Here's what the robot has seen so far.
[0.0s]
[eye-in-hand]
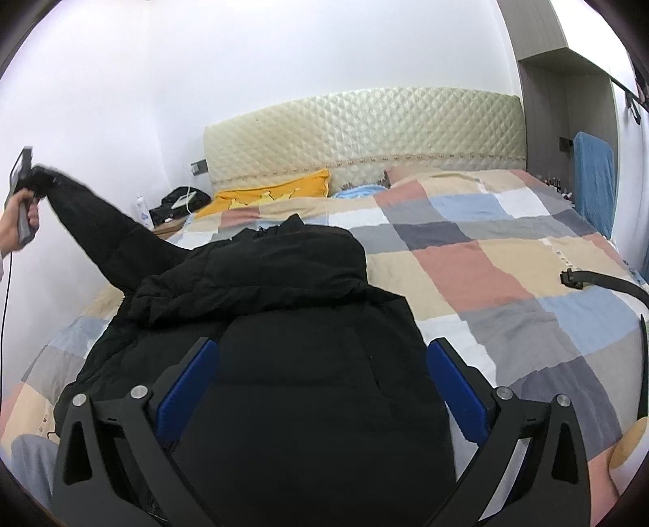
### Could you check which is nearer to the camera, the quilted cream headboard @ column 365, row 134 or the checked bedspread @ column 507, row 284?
checked bedspread

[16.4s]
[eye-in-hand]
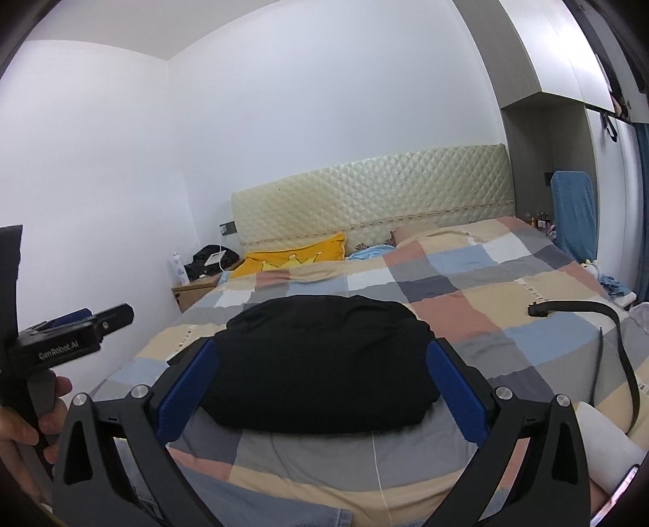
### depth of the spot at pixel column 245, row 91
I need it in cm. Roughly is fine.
136

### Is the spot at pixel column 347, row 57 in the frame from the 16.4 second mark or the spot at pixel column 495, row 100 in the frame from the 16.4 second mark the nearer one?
spot at pixel column 495, row 100 in the frame from the 16.4 second mark

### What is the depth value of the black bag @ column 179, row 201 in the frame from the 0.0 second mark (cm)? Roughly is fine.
138

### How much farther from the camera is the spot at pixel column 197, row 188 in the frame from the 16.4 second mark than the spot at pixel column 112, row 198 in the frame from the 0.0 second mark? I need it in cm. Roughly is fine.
65

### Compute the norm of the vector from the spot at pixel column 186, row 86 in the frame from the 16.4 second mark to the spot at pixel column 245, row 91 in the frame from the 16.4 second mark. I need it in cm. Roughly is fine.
61

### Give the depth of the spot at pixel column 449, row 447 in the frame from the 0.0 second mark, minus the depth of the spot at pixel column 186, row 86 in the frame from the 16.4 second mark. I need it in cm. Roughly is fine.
-125

